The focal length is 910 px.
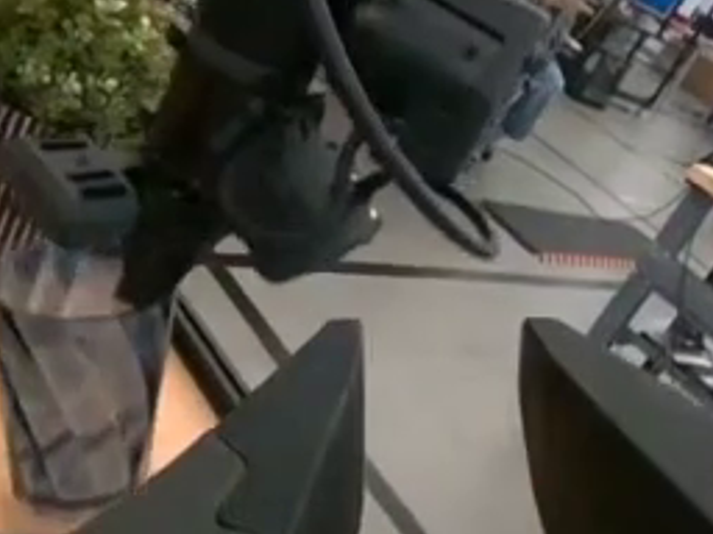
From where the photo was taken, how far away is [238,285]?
2686mm

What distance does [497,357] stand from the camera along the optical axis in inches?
120.65

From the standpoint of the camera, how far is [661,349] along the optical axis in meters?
3.004

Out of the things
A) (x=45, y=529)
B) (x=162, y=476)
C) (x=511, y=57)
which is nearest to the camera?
(x=162, y=476)

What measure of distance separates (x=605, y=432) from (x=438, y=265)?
11.344 feet

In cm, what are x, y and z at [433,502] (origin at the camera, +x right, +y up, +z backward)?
(18.6, -56.7, -222.4)

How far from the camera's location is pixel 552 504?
94 millimetres

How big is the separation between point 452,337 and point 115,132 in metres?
2.530

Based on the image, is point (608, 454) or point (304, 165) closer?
point (608, 454)

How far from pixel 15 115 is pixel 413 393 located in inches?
85.00

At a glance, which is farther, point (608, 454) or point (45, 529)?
point (45, 529)

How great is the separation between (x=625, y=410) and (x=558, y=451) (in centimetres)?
1.3

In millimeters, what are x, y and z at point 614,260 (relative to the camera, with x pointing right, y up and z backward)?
(1267, 39, -4426)

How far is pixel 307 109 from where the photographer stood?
14.34 inches

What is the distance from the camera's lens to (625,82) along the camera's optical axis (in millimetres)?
5230

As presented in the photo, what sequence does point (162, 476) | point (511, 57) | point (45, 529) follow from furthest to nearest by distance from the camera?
point (45, 529) → point (511, 57) → point (162, 476)

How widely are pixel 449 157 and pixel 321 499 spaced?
269 millimetres

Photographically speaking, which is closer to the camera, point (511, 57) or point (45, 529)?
point (511, 57)

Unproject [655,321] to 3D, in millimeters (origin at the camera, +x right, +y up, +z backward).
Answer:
(1010, -180, -3048)

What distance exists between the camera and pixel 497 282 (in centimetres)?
366.8

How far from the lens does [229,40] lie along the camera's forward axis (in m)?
0.348

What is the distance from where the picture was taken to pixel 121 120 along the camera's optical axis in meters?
0.565

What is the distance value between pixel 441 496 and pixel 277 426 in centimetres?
226.6
